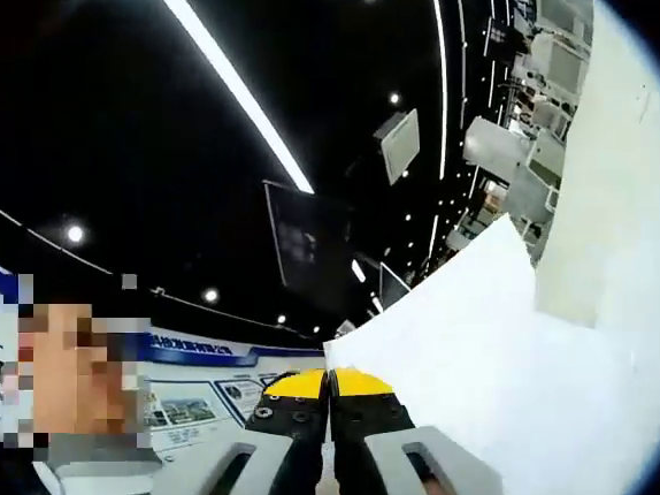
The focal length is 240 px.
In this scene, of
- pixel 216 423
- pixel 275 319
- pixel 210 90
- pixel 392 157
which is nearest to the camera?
pixel 216 423

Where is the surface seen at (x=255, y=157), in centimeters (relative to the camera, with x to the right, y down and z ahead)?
(-75.1, -92.9, 227.5)

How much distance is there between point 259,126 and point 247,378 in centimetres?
249.8

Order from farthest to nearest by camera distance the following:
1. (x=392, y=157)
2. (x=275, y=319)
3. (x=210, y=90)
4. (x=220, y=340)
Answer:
(x=275, y=319), (x=392, y=157), (x=220, y=340), (x=210, y=90)

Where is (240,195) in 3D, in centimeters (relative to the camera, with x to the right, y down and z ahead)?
(-93.9, -56.3, 240.9)

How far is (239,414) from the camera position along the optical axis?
160.9 centimetres

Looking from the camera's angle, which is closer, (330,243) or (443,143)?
(330,243)

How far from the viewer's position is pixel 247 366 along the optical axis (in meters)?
2.557

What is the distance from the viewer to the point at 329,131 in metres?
2.645

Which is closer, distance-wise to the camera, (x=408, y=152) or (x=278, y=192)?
(x=278, y=192)

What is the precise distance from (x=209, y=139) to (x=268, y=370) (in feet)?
9.115

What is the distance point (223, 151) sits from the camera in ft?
6.580

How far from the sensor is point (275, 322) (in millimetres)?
4045

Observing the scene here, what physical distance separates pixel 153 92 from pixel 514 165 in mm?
6807

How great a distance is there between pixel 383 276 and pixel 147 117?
6.793 ft

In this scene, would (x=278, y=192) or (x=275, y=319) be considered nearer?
(x=278, y=192)

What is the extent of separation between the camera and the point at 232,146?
204.5 cm

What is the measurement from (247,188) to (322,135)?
41.38 inches

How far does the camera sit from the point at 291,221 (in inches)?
34.44

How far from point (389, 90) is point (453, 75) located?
2.139m

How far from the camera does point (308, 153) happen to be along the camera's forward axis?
2648 mm

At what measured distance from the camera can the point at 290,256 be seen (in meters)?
1.016

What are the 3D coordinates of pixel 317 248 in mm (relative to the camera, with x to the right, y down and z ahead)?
(-44, 2, 884)
